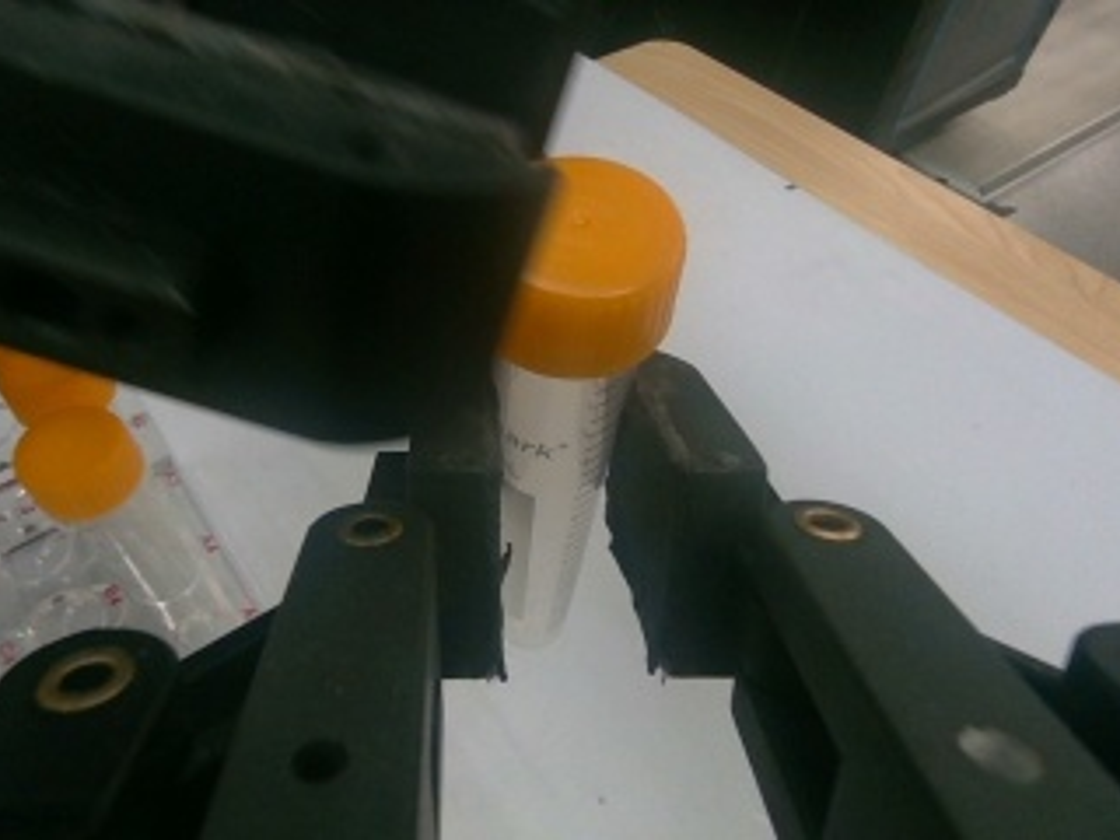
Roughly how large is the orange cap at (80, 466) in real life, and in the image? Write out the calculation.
Actual size: about 2.1 cm
Opposite edges: (54, 414), (103, 511)
Size in pixels = sqrt((103 - 54)^2 + (511 - 414)^2) = 109 px
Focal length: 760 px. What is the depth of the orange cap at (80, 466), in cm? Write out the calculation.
Depth = focal length * actual size / size in pixels = 760 * 2.1 / 109 = 14.6 cm
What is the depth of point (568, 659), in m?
0.242
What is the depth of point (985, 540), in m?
0.272
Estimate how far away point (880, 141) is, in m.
1.440
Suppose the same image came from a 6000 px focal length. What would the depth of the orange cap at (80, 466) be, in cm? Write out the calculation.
Depth = focal length * actual size / size in pixels = 6000 * 2.1 / 109 = 115.6 cm
